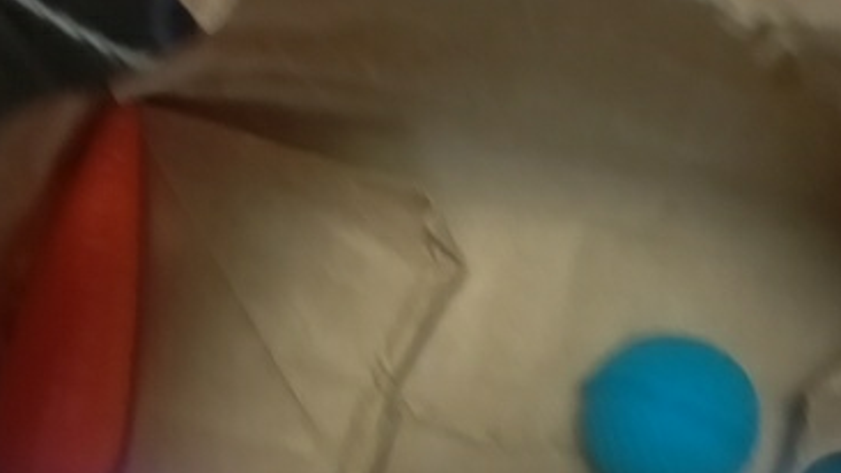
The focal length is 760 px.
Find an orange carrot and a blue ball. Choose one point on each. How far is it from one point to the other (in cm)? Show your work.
Orange carrot: pixel (63, 386), depth: about 17.5 cm
Blue ball: pixel (672, 414), depth: about 16.5 cm
Offset across the image: about 14.0 cm
Depth offset = 17.5 - 16.5 = 1.0 cm
Distance = sqrt(offset across the image^2 + depth offset^2) = sqrt(14.0^2 + 1.0^2) = 14.0 cm
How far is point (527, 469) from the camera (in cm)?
19.7
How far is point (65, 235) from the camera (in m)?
0.182
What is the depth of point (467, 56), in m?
0.184
